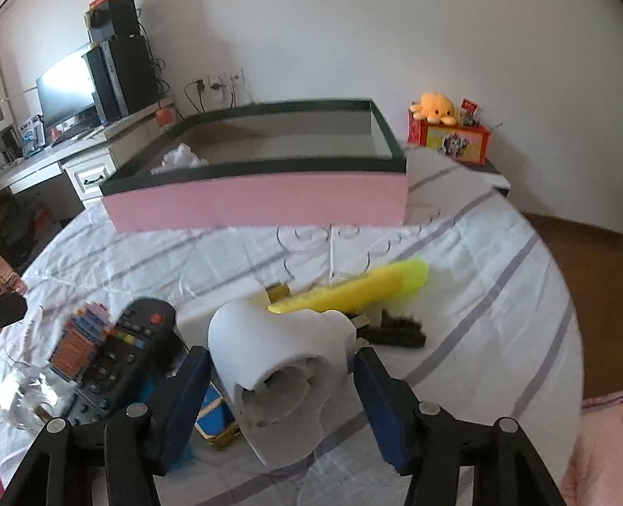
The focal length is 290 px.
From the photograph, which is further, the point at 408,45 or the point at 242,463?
the point at 408,45

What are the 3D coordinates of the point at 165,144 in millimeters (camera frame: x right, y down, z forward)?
(-188, -149, 335)

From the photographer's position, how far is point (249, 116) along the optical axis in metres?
0.396

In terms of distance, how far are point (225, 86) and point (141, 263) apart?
124.1 cm

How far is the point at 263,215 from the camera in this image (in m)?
0.235

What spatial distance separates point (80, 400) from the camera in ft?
0.333

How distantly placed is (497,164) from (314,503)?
1.626m

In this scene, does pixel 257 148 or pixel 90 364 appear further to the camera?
pixel 257 148

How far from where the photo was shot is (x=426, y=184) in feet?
0.919

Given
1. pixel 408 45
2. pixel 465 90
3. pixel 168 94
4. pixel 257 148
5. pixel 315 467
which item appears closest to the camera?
pixel 315 467

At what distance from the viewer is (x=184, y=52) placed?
103.4cm

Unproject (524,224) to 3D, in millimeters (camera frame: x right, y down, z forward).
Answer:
(207, -32, 227)

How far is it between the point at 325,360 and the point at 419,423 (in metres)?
0.037

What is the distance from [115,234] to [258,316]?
247 mm

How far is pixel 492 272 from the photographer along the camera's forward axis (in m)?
0.182

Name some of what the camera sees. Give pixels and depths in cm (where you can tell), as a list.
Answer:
- yellow marker [353, 291]: 14.5 cm
- white holder [281, 372]
- pink block toy [79, 338]: 11.4 cm
- dark hair clip [396, 334]: 14.4 cm
- remote control [114, 358]: 12.0 cm
- small blue box [214, 415]: 11.0 cm

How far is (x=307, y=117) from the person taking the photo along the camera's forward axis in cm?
39.3

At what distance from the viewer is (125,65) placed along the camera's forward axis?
837mm
